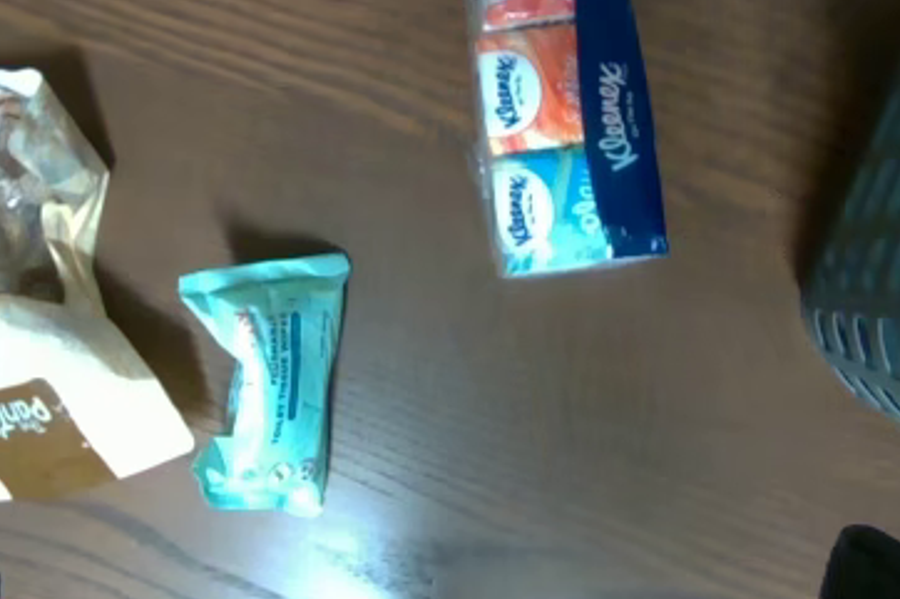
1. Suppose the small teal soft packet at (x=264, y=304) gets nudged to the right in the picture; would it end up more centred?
Yes
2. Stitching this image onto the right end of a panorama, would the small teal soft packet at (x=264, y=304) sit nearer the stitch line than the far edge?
Yes
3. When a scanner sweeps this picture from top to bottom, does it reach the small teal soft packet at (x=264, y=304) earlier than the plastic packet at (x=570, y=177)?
No
